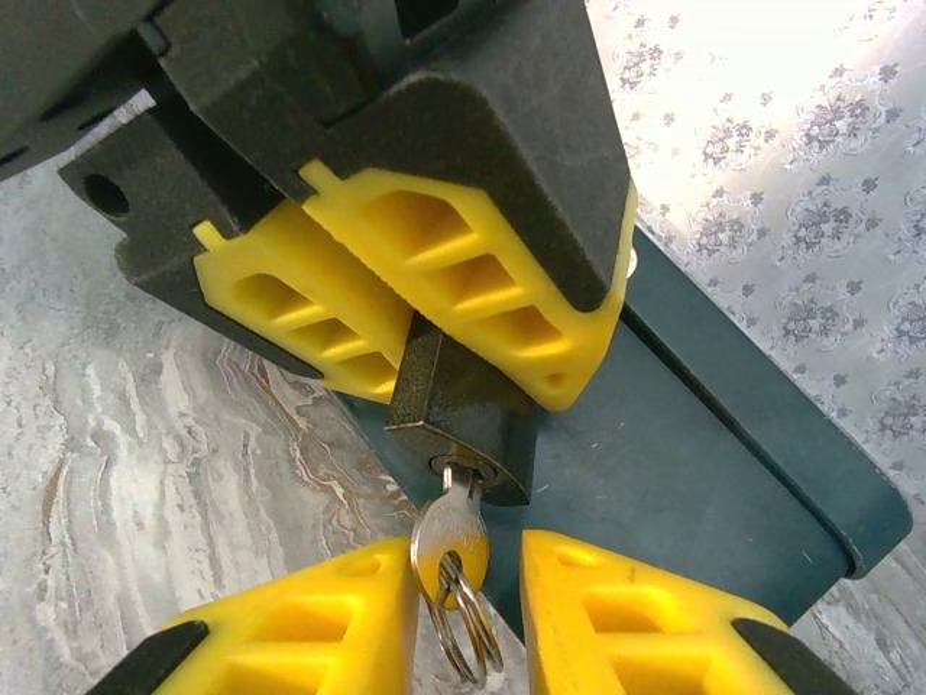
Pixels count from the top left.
Of the silver key and the blue tin, the one with the larger depth is the blue tin.
In camera coordinates, the padlock has a depth of 83 mm.
The padlock has a width of 19 mm.
The 3D distance between the silver key @ column 449, row 529 and the padlock @ column 465, row 435 comes to 16 mm.
